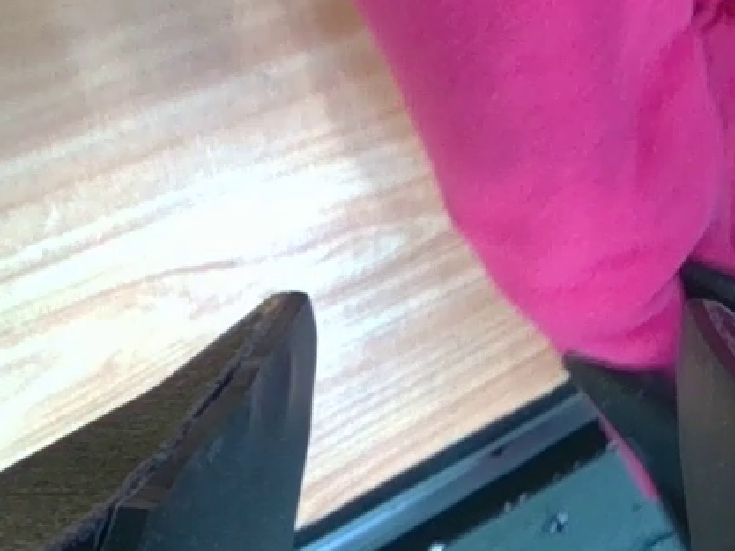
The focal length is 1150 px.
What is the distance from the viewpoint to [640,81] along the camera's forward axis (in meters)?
0.175

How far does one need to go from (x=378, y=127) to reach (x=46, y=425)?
0.078 meters

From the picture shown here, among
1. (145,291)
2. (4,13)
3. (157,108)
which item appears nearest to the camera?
(4,13)

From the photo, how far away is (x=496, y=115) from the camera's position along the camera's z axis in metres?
0.168

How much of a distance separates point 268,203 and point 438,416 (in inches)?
3.43

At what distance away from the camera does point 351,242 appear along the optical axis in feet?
0.715

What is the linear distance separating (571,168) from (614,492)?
181mm

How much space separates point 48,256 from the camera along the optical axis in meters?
0.187

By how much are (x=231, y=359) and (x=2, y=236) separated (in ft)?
0.245

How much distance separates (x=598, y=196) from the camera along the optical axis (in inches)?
7.13

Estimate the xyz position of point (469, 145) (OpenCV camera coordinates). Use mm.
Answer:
(16, -20, 173)

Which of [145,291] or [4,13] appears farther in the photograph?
[145,291]

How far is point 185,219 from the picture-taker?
196 mm

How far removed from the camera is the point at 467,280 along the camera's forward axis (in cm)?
24.3

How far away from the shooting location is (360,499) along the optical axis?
0.904 ft

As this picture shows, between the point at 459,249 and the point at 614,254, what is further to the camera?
the point at 459,249

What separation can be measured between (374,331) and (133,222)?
0.065 meters

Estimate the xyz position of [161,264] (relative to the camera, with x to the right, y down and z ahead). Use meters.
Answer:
(-0.034, -0.002, 0.199)

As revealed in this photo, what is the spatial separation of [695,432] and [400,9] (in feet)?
0.229

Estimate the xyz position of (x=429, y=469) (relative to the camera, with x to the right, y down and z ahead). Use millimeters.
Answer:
(16, 46, 282)

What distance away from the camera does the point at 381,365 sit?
24.7 cm

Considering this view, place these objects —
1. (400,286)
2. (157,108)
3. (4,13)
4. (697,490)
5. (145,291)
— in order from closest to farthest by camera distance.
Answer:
(697,490) < (4,13) < (157,108) < (145,291) < (400,286)
